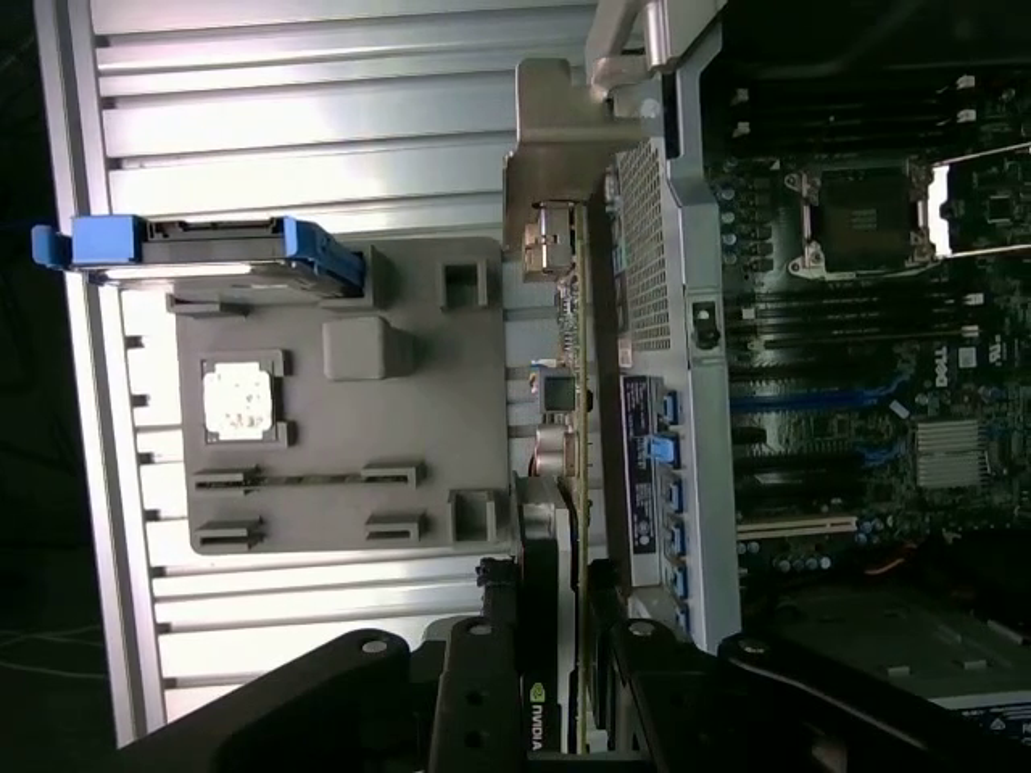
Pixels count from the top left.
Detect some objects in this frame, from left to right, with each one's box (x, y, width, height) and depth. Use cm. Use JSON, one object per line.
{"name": "white square chip", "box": [203, 362, 71, 79], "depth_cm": 41.1}
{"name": "computer motherboard", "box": [706, 71, 325, 514], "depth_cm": 41.2}
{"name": "white square chip", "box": [957, 346, 21, 23], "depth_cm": 42.0}

